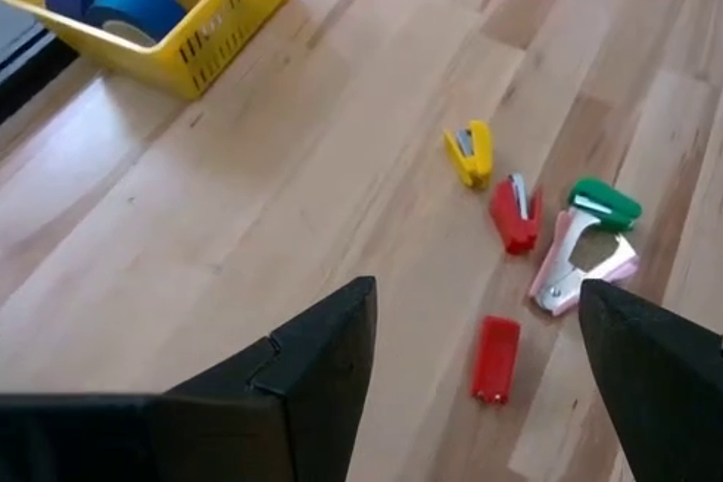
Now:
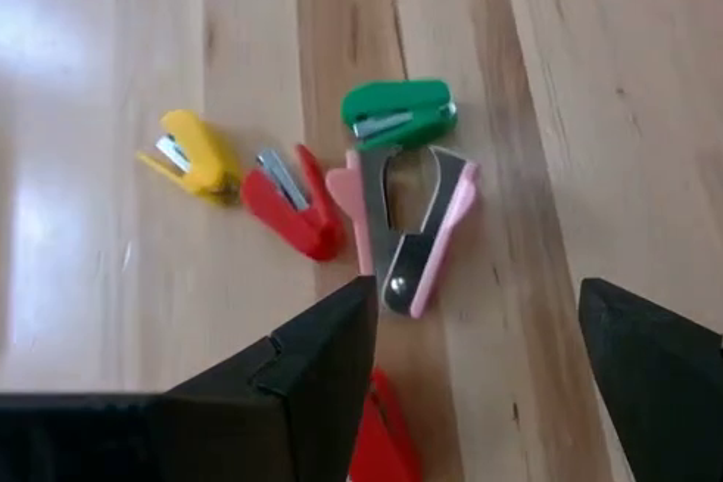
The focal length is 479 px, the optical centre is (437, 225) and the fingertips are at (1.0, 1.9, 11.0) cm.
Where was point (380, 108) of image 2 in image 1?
[597, 196]
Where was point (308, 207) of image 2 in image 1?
[527, 219]
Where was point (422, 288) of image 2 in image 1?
[568, 301]
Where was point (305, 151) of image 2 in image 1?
[540, 189]
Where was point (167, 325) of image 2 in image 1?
[396, 229]
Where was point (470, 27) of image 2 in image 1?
[664, 186]
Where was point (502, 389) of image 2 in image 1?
[573, 388]
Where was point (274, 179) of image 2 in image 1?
[516, 192]
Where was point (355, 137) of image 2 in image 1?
[573, 202]
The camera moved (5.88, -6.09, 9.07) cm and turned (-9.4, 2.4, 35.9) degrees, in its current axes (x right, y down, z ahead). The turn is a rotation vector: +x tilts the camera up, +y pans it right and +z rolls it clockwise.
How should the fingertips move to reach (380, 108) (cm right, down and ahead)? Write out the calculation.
Same point in image 1: (597, 196)
Lens distortion: small
Corrected for the turn = (597, 196) rotated by (9.4, -2.4, -35.9) degrees = (509, 36)
Parallax in x = 509 - 380 = 129 px
Pixels from centre = 509 - 437 = 72 px
Depth = (focal length * move right - pixels from centre * move ahead) / parallax = (479 * 5.88 - 72 * 9.07) / 129 = (2816.52 - 653.04) / 129 = 2163.48 / 129 = 16.8 cm
Right of the camera = (x - centre x) * depth / focal length = (380 - 437) * 16.8 / 479 = -2.0 cm
Down from the camera = (y - centre y) * depth / focal length = (108 - 225) * 16.8 / 479 = -4.1 cm
Offset = (right, down, depth) - fingertips = (-2.0, -4.1, 16.8) - (1.0, 1.9, 11.0) = (-3.0, -6.0, 5.8) cm
Between the fingers? no
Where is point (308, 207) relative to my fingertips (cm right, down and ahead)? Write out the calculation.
Same point in image 1: (527, 219)
Lens distortion: small
Corrected for the turn = (527, 219) rotated by (9.4, -2.4, -35.9) degrees = (464, 98)
Parallax in x = 464 - 308 = 156 px
Pixels from centre = 464 - 437 = 27 px
Depth = (focal length * move right - pixels from centre * move ahead) / parallax = (479 * 5.88 - 27 * 9.07) / 156 = (2816.52 - 244.89) / 156 = 2571.63 / 156 = 16.5 cm
Right of the camera = (x - centre x) * depth / focal length = (308 - 437) * 16.5 / 479 = -4.4 cm
Down from the camera = (y - centre y) * depth / focal length = (207 - 225) * 16.5 / 479 = -0.6 cm
Offset = (right, down, depth) - fingertips = (-4.4, -0.6, 16.5) - (1.0, 1.9, 11.0) = (-5.4, -2.5, 5.5) cm
Between the fingers? no
